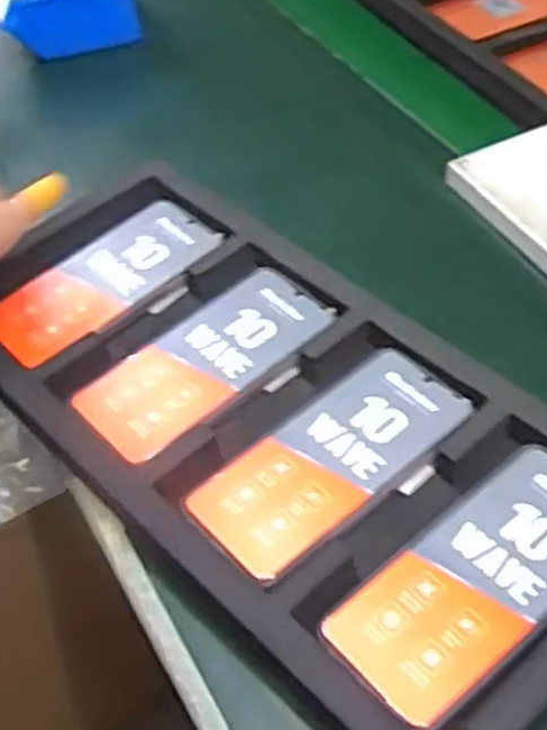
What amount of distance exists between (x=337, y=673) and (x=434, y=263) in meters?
0.356

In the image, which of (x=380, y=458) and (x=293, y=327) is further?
(x=293, y=327)

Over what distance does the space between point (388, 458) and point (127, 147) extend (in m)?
0.437

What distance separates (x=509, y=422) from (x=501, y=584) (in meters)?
0.103

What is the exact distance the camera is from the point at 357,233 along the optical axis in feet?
2.314

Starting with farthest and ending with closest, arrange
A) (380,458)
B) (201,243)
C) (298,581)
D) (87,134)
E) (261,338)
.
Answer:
(87,134) > (201,243) > (261,338) > (380,458) > (298,581)

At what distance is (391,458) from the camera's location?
1.636 ft

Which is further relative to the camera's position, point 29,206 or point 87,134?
point 87,134

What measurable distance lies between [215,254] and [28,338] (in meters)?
0.140

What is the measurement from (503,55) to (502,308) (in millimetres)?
304

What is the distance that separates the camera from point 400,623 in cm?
43.1

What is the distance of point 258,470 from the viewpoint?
50.6 cm

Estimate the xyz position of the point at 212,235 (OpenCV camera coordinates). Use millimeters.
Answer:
(-44, -93, 644)

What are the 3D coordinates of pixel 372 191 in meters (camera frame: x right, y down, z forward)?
(0.080, -0.139, 0.714)

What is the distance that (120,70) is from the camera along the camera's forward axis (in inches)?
34.11

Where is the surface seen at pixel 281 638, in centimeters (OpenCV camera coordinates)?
(0.4, 13.5, 42.1)

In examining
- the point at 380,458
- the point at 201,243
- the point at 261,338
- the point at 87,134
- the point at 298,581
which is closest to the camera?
the point at 298,581

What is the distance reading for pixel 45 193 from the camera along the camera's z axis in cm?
59.9

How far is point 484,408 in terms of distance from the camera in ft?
1.661

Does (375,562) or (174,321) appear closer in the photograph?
(375,562)

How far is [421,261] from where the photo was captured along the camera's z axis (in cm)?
67.4

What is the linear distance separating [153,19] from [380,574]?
2.176ft

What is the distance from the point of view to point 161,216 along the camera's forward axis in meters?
0.669
